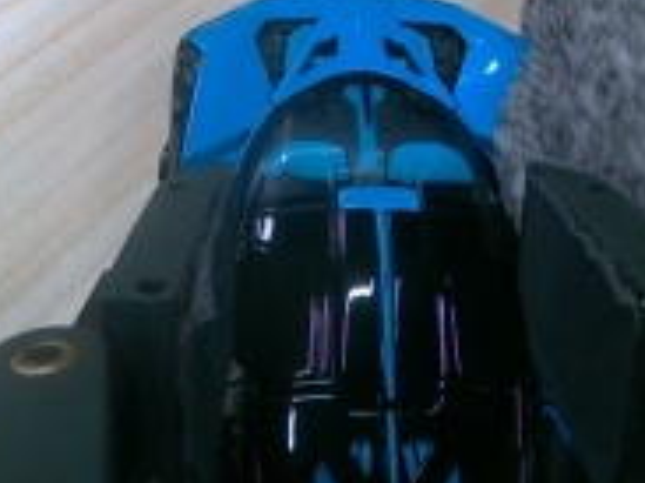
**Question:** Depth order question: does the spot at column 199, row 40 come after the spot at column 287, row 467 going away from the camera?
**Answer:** yes

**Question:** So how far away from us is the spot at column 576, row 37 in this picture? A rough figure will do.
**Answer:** 12 cm.

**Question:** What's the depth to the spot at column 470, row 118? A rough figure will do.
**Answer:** About 12 cm from the camera.

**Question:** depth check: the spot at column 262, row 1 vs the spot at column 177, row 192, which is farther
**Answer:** The spot at column 262, row 1 sits farther back.

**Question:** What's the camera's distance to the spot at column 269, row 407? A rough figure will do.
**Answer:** Its depth is about 9 cm.

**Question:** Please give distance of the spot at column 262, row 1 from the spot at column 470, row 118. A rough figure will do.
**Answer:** Roughly 5 cm in a straight line.

